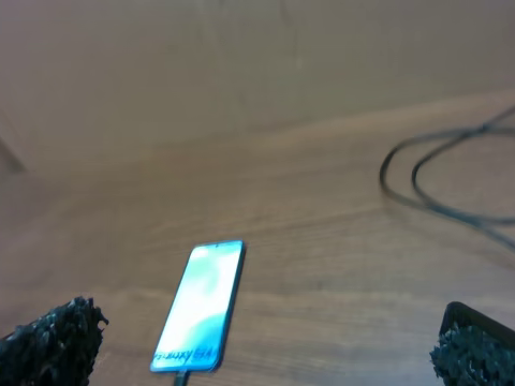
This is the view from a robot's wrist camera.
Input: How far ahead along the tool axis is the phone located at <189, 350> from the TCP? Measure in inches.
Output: 6.8
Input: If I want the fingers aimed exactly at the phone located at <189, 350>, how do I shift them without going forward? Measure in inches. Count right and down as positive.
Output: (-3.3, +8.4)
